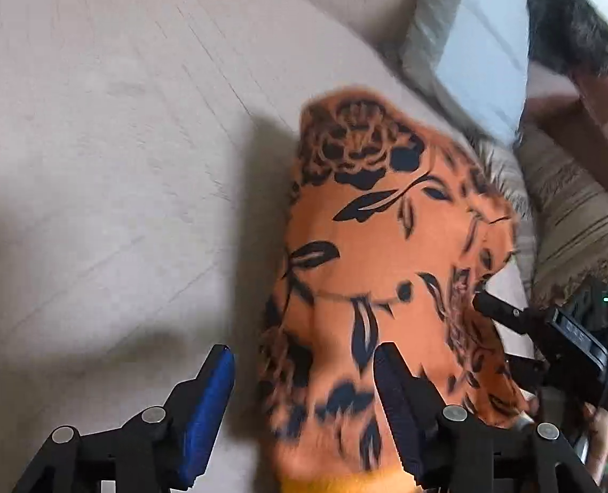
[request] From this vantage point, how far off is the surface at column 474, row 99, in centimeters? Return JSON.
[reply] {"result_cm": 47.5}
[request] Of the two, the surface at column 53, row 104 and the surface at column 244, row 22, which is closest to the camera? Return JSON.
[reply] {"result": "surface at column 53, row 104"}
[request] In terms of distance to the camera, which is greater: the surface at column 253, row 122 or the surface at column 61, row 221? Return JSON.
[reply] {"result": "surface at column 253, row 122"}
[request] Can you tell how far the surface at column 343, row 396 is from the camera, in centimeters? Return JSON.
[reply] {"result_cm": 13.3}
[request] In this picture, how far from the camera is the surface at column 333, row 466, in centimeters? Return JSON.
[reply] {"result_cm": 12.5}
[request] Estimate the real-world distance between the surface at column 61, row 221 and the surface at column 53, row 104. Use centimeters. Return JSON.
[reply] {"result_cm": 9.0}
